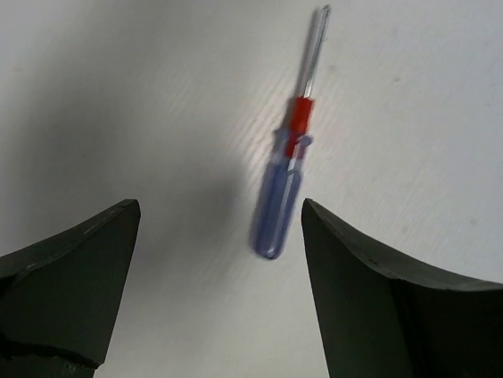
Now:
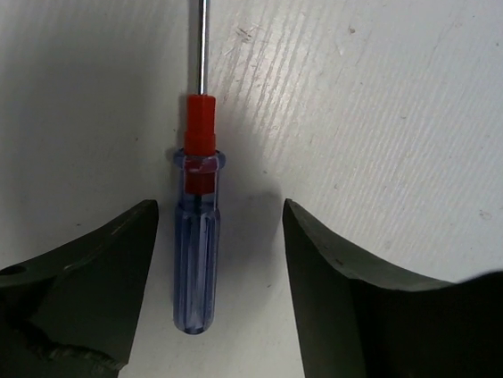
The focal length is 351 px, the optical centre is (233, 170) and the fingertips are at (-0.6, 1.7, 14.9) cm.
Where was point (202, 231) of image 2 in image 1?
[288, 185]
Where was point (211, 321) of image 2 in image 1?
[281, 252]
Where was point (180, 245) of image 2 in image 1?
[273, 191]
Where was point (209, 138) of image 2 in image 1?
[304, 125]
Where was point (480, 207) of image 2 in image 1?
[472, 216]
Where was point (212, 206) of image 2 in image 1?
[298, 169]
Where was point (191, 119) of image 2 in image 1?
[297, 111]
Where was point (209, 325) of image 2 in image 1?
[279, 256]
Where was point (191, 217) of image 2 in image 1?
[283, 173]
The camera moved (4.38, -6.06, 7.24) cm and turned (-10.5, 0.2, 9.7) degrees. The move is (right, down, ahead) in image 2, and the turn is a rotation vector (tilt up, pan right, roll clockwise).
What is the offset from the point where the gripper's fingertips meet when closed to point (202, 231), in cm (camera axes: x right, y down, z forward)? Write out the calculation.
Match in image 1: (288, 185)
Lens distortion: small
With the camera's turn undone = (288, 185) rotated by (10.5, -0.2, -9.7) degrees = (284, 111)
Shift in y = 111 - 231 = -120 px
Pixels from centre = 111 - 170 = -59 px
Depth = (focal length * move down - pixels from centre * move ahead) / shift = (351 * (-6.06) - (-59) * 7.24) / (-120) = (-2127.06 - (-427.16)) / (-120) = -1699.9 / (-120) = 14.2 cm
Right of the camera = (x - centre x) * depth / focal length = (202 - 233) * 14.2 / 351 = -1.3 cm
Down from the camera = (y - centre y) * depth / focal length = (231 - 170) * 14.2 / 351 = 2.5 cm
From the fingertips = (right, down, depth) - fingertips = (-1.3, 2.5, 14.2) - (-0.6, 1.7, 14.9) = (-0.7, 0.8, -0.7) cm
Would the fingertips close on that exact spot? yes
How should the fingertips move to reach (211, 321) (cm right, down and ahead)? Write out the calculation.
Match in image 1: (281, 252)
Lens distortion: small
With the camera's turn undone = (281, 252) rotated by (10.5, -0.2, -9.7) degrees = (286, 178)
Shift in y = 178 - 321 = -143 px
Pixels from centre = 178 - 170 = 8 px
Depth = (focal length * move down - pixels from centre * move ahead) / shift = (351 * (-6.06) - 8 * 7.24) / (-143) = (-2127.06 - 57.92) / (-143) = -2184.98 / (-143) = 15.3 cm
Right of the camera = (x - centre x) * depth / focal length = (211 - 233) * 15.3 / 351 = -1.0 cm
Down from the camera = (y - centre y) * depth / focal length = (321 - 170) * 15.3 / 351 = 6.6 cm
From the fingertips = (right, down, depth) - fingertips = (-1.0, 6.6, 15.3) - (-0.6, 1.7, 14.9) = (-0.4, 4.9, 0.4) cm
Would the fingertips close on that exact spot? no
